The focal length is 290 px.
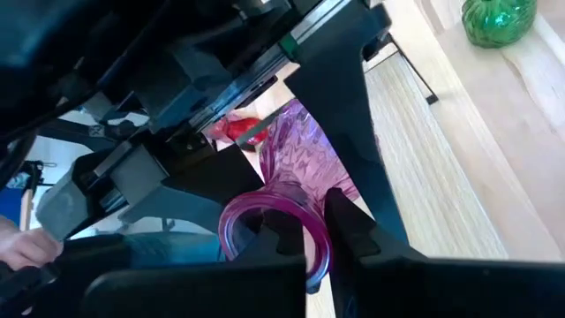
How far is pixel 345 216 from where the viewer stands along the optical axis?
82mm

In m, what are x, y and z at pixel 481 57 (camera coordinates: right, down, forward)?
(0.254, -0.126, 0.356)

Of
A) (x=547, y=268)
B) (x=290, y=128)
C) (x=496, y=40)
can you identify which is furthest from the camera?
(x=496, y=40)

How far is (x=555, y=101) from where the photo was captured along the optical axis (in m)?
0.303

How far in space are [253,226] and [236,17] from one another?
0.221ft

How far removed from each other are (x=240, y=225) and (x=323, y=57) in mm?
62

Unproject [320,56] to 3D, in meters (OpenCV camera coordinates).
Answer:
(0.013, -0.033, 0.093)

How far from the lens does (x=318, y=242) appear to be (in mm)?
90

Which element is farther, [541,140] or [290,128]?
[541,140]

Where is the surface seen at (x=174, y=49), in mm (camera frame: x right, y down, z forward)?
(-33, -34, 88)

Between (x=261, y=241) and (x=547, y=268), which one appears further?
(x=261, y=241)

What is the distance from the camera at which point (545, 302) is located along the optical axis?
35mm

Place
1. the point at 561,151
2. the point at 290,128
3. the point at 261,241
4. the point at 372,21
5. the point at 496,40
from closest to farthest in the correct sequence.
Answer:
the point at 261,241 < the point at 372,21 < the point at 290,128 < the point at 561,151 < the point at 496,40

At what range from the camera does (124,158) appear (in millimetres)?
112

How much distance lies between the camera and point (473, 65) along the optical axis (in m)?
0.361

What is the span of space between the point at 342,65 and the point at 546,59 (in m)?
0.361

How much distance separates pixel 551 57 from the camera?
0.311m

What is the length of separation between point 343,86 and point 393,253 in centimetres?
5.8

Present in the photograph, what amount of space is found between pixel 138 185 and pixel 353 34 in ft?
0.310

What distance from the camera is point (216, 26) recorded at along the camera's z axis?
0.284 feet

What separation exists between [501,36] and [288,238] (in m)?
0.403

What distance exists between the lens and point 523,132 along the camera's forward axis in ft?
1.038

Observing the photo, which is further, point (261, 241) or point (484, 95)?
point (484, 95)
